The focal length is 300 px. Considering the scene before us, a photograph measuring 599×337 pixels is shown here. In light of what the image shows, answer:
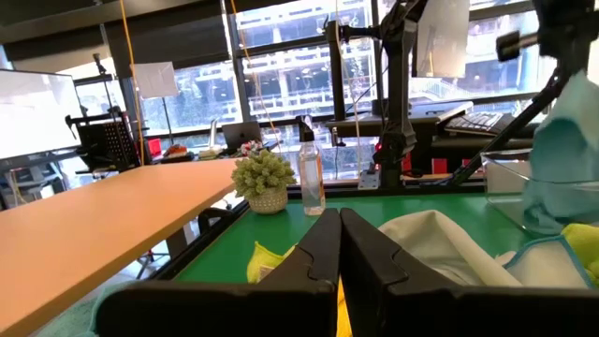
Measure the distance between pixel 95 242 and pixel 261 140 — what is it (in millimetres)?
1985

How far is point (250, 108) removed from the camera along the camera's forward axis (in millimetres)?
3655

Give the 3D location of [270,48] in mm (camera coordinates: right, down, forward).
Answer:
(-372, -1420, 3478)

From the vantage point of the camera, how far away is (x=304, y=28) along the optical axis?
3372 millimetres

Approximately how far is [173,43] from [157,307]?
163.37 inches

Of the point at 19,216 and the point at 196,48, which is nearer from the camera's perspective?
the point at 19,216

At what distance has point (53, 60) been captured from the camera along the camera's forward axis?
3795mm

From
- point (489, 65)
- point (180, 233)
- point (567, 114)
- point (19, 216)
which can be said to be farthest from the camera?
point (489, 65)

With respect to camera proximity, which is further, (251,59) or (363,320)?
(251,59)

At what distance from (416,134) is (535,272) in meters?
0.761

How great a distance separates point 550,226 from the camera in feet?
1.543

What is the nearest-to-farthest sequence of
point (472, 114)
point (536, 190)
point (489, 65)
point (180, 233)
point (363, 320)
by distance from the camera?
point (363, 320) < point (536, 190) < point (180, 233) < point (472, 114) < point (489, 65)

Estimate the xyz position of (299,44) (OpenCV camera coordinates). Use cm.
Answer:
(-2.7, -144.1, 342.6)

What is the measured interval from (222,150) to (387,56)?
1.929m

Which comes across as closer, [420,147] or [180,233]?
[180,233]

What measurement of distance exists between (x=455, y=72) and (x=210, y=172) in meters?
1.030

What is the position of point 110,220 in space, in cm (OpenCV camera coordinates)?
(-47.9, 12.2, 75.1)

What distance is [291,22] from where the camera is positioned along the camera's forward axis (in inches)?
133.01

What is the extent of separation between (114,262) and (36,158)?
392.8 cm

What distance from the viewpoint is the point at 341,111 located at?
1.277 m

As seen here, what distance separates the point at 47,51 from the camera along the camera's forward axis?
3.783 m

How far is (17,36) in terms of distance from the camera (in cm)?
378.2

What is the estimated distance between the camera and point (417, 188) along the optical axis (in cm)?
73.0
